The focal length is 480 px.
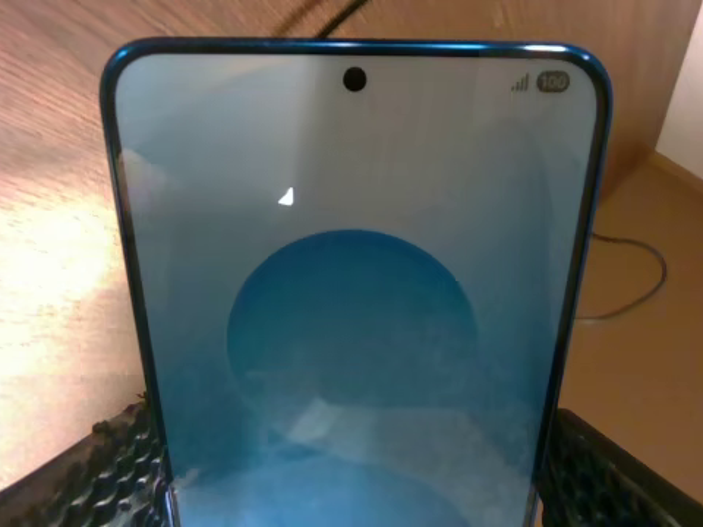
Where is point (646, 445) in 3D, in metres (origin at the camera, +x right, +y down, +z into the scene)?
(0.473, 0.292, 0.744)

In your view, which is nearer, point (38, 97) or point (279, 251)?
point (279, 251)

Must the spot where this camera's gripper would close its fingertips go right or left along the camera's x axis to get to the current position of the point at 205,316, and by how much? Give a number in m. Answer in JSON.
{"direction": "left", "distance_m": 0.027}

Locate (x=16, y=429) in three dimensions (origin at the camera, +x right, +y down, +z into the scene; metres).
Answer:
(-0.208, 0.104, 0.298)

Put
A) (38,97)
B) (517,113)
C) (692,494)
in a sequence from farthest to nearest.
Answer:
(692,494), (38,97), (517,113)

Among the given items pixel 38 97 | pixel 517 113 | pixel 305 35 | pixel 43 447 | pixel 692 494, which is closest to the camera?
pixel 517 113

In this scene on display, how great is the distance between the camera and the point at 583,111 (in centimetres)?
7.0

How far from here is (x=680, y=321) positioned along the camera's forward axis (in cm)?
77.6

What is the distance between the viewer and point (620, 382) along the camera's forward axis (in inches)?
30.80

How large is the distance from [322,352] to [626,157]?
83.9cm

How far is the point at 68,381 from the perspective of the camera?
29.7cm

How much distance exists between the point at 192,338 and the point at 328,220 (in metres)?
0.033

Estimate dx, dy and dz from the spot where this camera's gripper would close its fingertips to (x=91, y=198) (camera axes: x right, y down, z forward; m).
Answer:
(-0.121, -0.064, 0.126)

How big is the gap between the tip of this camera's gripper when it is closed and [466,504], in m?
0.027

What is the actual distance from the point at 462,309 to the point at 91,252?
22.0 centimetres

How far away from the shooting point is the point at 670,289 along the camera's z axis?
79.7 centimetres

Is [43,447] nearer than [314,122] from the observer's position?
No

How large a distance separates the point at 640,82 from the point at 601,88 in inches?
24.50

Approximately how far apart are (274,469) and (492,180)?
0.068 m

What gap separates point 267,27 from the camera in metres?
0.217

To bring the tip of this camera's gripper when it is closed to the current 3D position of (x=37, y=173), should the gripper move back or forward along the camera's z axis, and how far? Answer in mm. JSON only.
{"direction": "forward", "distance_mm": 103}

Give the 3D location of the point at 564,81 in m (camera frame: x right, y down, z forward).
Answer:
(0.031, -0.027, 0.069)

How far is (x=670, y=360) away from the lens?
30.05 inches

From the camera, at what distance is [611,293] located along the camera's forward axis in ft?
2.725

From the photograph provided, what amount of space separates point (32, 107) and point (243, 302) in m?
0.155

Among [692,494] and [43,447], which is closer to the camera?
[43,447]

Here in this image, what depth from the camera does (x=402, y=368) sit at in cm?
8.6
